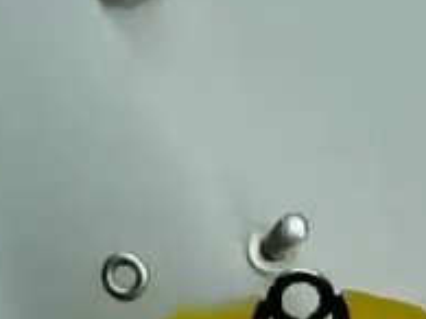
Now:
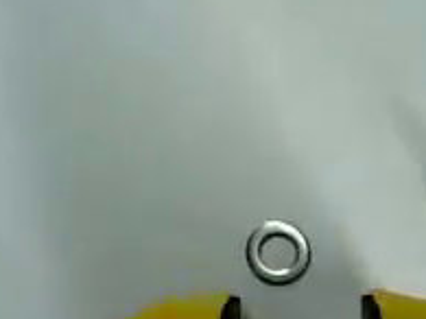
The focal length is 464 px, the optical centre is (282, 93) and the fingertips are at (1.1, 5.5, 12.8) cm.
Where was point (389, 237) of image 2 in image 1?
[209, 269]
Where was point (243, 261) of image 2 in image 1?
[100, 280]
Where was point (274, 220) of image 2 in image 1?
[123, 251]
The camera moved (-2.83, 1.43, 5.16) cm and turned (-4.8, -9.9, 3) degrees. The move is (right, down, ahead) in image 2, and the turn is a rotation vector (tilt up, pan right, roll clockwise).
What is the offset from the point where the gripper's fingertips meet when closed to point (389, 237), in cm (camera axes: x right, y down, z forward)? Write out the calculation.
In image 1: (209, 269)
Lens distortion: too large to triangulate
Depth by eye ≈ 13.6 cm
Right of the camera ≈ 3.3 cm
Down from the camera ≈ 4.4 cm
Offset = (right, down, depth) − fingertips = (3.3, 4.4, 13.6) − (1.1, 5.5, 12.8) = (2.2, -1.1, 0.8) cm
Is that point where the fingertips would close? maybe
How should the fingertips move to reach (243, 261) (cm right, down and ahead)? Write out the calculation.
In image 1: (100, 280)
Lens distortion: too large to triangulate
Depth by eye ≈ 13.5 cm
Right of the camera ≈ -1.2 cm
Down from the camera ≈ 5.1 cm
Offset = (right, down, depth) − fingertips = (-1.2, 5.1, 13.5) − (1.1, 5.5, 12.8) = (-2.3, -0.4, 0.7) cm
Is that point where the fingertips would close? maybe
